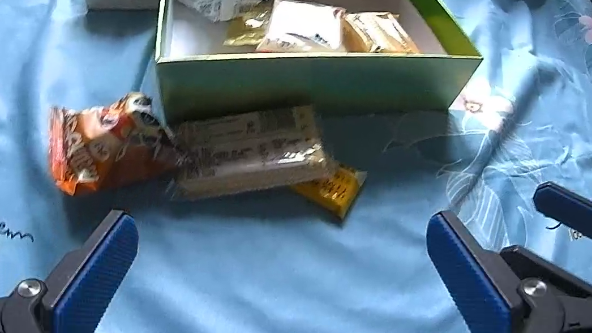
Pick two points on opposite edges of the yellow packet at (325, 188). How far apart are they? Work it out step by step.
True size ≈ 3.3 cm
Edges: (316, 203), (340, 165)
Size in pixels = √((340 − 316)² + (203 − 165)²) = 45 px
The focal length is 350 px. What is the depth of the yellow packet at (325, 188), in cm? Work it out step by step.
Depth = focal length × true size / size in pixels = 350 × 3.3 / 45 = 25.7 cm
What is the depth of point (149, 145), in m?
0.214
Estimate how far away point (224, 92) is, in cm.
24.1
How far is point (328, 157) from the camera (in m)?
0.234
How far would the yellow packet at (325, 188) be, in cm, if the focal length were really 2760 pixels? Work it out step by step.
Depth = focal length × true size / size in pixels = 2760 × 3.3 / 45 = 202.4 cm
